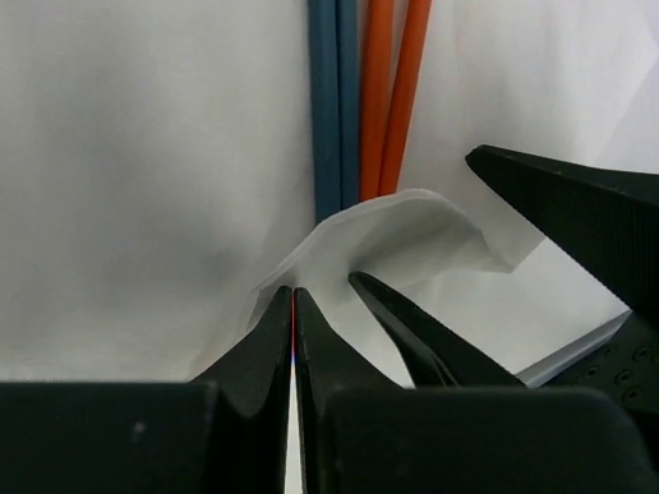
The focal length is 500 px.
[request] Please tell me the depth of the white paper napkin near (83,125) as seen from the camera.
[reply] 10.3 centimetres.
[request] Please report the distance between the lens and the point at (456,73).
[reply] 17.1 centimetres.
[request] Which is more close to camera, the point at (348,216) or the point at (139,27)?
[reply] The point at (139,27).
